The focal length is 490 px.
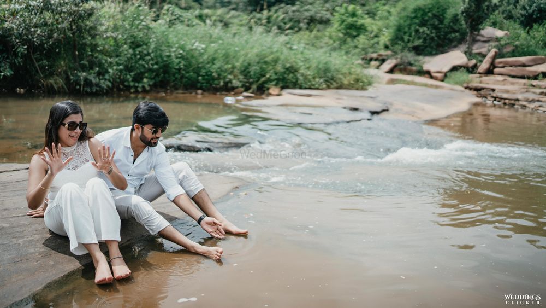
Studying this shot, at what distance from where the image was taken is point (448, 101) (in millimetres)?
11633

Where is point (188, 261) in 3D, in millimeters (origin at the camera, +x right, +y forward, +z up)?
(-559, 3217, -709)

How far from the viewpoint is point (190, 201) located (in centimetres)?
364

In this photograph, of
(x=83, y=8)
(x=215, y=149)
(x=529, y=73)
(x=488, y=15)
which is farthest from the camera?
(x=488, y=15)

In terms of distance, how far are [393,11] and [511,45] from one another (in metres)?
4.45

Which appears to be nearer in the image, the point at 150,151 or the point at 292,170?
the point at 150,151

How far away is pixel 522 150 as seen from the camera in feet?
23.5

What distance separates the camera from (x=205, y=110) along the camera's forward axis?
9.41 meters

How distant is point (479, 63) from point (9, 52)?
1315 centimetres

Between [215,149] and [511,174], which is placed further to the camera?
[215,149]

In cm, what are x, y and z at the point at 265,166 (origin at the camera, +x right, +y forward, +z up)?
(-10, 603, -15)

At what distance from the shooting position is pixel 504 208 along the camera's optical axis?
14.3ft

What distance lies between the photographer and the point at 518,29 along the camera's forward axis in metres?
15.9

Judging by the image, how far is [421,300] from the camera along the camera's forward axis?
273 centimetres

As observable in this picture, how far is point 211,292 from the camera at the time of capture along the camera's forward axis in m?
2.79

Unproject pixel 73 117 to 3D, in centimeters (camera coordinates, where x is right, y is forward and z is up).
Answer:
(-126, 306, 23)

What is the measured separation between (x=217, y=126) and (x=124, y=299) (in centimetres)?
541

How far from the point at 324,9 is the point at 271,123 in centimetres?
1443

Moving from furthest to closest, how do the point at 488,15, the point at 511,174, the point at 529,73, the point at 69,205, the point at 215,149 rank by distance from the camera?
the point at 488,15 → the point at 529,73 → the point at 215,149 → the point at 511,174 → the point at 69,205

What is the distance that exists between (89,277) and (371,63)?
51.5 ft

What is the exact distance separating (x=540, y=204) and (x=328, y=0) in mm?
19247

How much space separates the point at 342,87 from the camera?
12625mm
